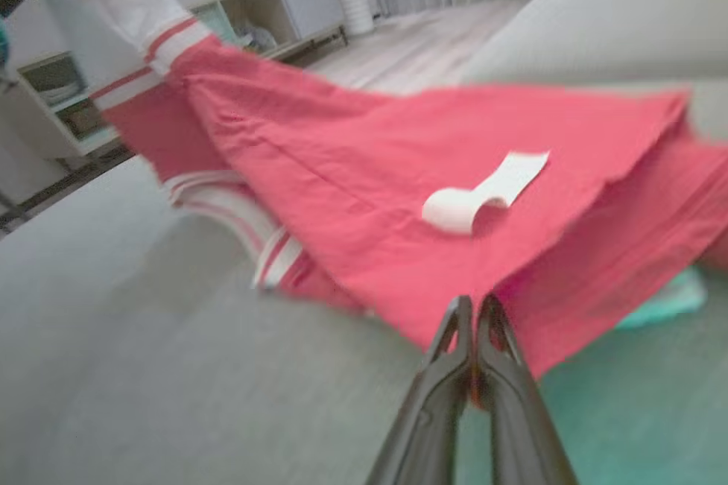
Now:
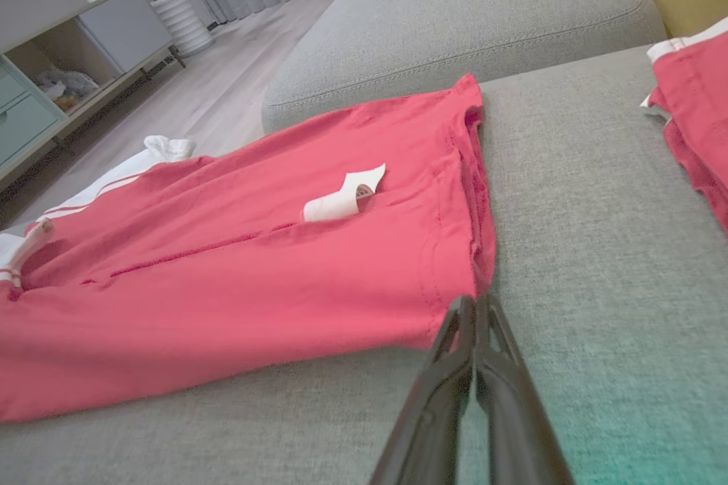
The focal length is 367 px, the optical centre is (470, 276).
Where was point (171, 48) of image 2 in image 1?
[341, 27]
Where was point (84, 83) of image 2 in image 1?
[267, 39]
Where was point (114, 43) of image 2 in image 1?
[299, 12]
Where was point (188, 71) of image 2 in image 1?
[349, 50]
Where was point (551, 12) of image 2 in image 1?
out of view
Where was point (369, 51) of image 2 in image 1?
[576, 44]
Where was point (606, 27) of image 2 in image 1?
out of view
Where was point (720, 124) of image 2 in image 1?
out of view
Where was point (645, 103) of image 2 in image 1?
out of view
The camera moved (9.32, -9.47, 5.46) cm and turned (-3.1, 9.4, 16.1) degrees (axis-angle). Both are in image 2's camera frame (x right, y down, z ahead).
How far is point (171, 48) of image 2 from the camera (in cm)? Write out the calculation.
Same point in image 1: (341, 27)
Lens distortion: too large to triangulate
Depth ≈ 228.9 cm
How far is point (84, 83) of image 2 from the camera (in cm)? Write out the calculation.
Same point in image 1: (267, 39)
Lens distortion: too large to triangulate
Depth ≈ 186.2 cm
